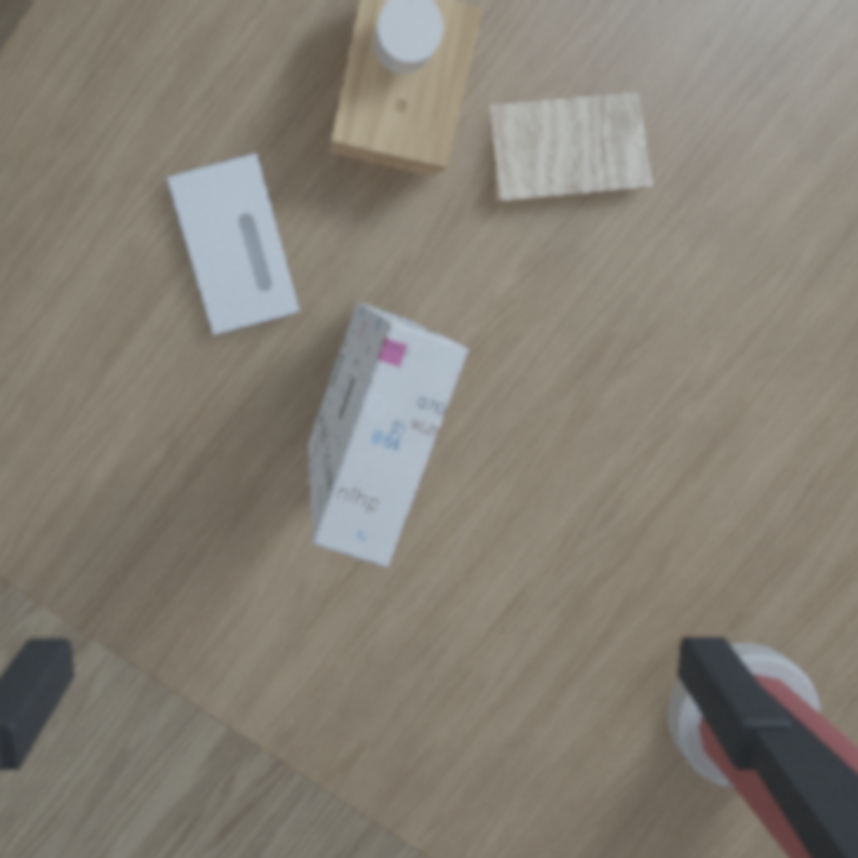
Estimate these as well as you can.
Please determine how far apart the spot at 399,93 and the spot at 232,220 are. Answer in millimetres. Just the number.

112

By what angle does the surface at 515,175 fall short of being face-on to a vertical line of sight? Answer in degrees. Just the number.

17

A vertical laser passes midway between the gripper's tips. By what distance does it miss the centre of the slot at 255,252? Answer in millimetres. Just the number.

77

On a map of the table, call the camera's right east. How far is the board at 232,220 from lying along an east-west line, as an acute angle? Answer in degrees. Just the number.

76

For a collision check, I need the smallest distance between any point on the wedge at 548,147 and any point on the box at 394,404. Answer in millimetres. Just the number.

82

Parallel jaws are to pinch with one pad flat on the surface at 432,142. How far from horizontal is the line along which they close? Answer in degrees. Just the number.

90

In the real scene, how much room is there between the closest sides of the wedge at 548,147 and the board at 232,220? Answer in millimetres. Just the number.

123

